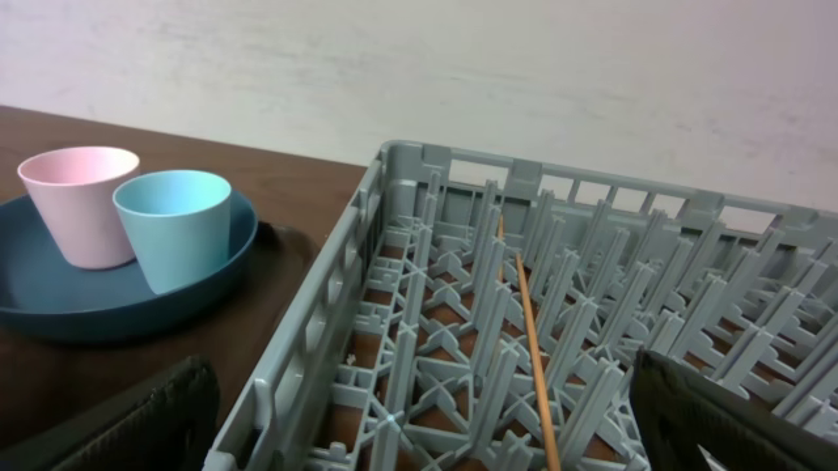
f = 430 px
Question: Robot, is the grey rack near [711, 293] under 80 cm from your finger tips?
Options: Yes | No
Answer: Yes

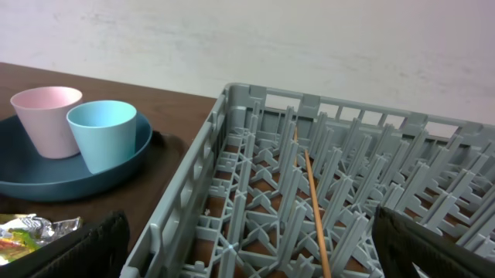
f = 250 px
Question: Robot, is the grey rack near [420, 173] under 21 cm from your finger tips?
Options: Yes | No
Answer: No

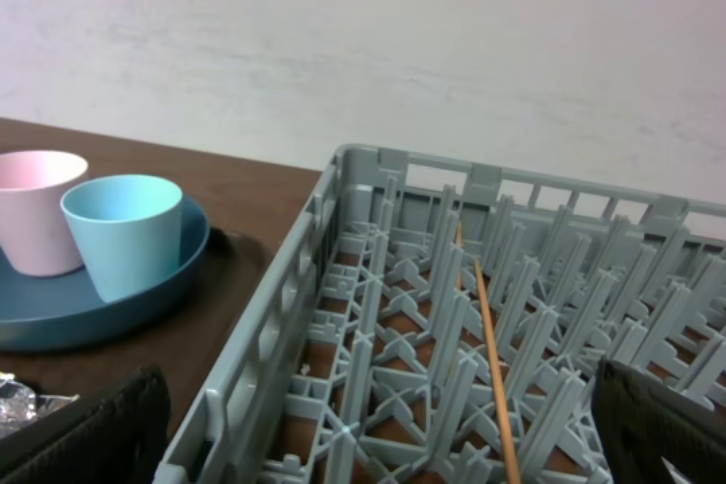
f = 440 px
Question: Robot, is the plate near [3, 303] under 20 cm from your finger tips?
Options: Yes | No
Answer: No

